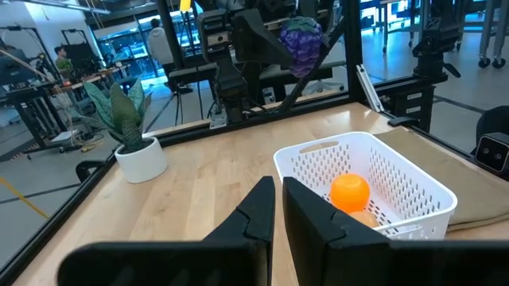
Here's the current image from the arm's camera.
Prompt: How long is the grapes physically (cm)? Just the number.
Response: 5.9

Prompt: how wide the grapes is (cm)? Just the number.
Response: 4.1

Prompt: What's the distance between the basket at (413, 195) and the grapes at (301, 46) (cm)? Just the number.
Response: 20.7

